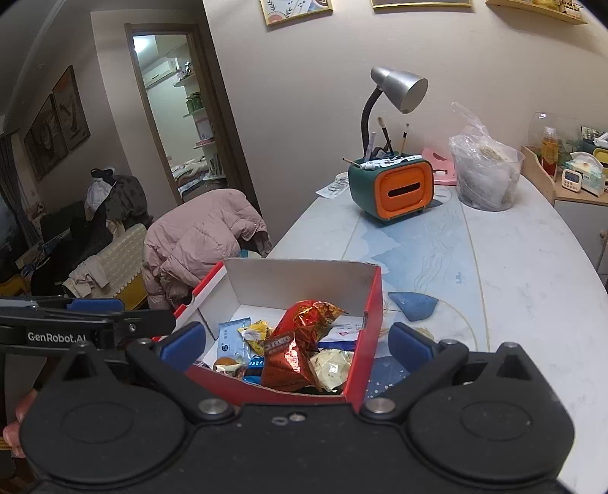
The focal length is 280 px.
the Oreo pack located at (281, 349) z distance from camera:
32.3 cm
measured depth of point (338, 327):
40.6 cm
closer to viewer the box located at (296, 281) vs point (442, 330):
point (442, 330)
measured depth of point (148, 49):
293.8 cm
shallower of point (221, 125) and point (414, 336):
point (414, 336)
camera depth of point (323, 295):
45.5 cm
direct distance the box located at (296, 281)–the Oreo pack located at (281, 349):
15.5 cm
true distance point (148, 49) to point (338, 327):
472.9 cm
